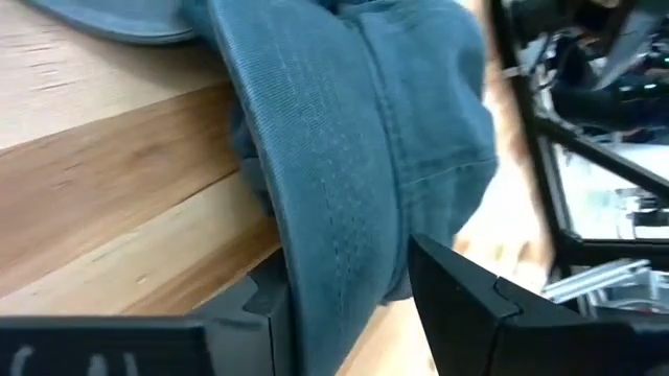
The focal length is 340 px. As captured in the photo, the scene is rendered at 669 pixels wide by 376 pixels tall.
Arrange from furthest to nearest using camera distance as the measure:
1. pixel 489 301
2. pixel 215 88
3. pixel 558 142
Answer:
pixel 558 142 > pixel 215 88 > pixel 489 301

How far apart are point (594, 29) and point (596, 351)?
0.316 m

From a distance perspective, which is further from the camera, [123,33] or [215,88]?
[215,88]

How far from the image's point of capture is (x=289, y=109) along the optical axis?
0.089 metres

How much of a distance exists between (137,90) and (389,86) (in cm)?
10.7

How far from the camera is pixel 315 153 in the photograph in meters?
0.093

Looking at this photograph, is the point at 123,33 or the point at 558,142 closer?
the point at 123,33

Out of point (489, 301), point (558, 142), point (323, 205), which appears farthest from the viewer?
point (558, 142)

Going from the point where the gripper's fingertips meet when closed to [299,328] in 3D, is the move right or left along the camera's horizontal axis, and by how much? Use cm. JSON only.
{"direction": "left", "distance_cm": 1.9}

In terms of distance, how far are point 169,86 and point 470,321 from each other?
15.4 cm

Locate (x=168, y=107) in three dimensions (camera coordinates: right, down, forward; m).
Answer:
(-0.076, -0.038, 0.153)

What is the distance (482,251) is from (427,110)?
29.0 cm

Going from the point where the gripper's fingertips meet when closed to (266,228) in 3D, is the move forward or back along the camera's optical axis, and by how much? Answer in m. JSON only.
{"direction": "forward", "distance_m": 0.074}

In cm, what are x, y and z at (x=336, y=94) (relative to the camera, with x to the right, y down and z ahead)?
(0.0, -3.0, 10.4)

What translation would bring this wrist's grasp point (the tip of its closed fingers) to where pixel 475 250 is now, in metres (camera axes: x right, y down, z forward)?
(0.139, 0.045, 0.253)

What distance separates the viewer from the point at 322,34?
10.9 centimetres

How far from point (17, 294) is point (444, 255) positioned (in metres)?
0.139

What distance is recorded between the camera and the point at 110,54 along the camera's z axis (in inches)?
5.45

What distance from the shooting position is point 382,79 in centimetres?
12.3

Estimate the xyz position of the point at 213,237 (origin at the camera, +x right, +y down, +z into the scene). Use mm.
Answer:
(-59, 22, 163)

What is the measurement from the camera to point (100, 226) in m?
0.131

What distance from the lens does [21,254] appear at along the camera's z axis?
4.49 inches

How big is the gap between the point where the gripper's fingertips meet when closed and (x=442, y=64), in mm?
83

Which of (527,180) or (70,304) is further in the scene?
(527,180)

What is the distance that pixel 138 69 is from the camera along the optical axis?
0.146 meters

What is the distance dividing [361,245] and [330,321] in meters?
0.023

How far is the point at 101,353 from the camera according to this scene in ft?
0.115
